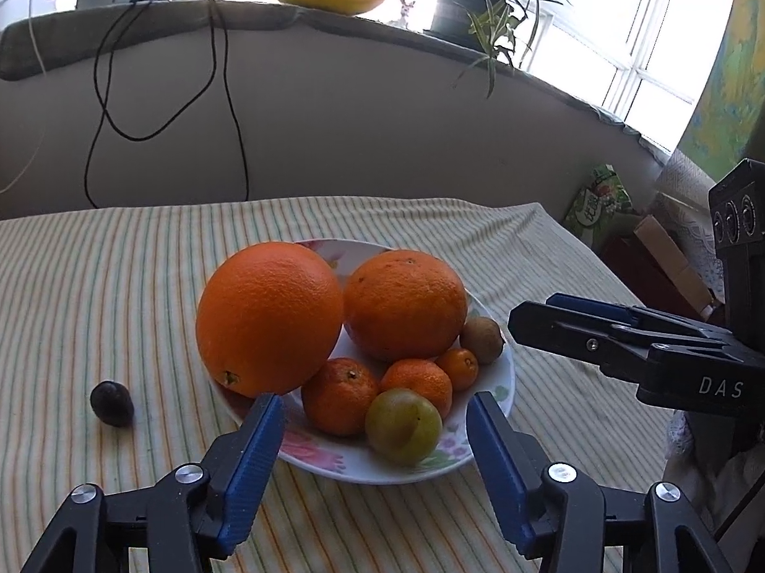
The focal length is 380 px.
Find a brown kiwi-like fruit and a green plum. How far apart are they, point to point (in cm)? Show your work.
Brown kiwi-like fruit: pixel (481, 340), depth ~ 21.1 cm
Green plum: pixel (402, 426), depth ~ 14.9 cm
Gap in the image plane ~ 5.7 cm
Depth gap = 21.1 - 14.9 = 6.2 cm
Straight-line distance = sqrt(gap in the image plane**2 + depth gap**2) = sqrt(5.7**2 + 6.2**2) = 8.4 cm
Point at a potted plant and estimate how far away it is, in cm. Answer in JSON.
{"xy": [476, 7], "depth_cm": 43.0}
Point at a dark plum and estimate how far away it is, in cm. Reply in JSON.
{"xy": [112, 402], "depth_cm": 14.8}
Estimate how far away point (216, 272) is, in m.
0.152
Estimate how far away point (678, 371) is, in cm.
9.6
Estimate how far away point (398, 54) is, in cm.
46.5
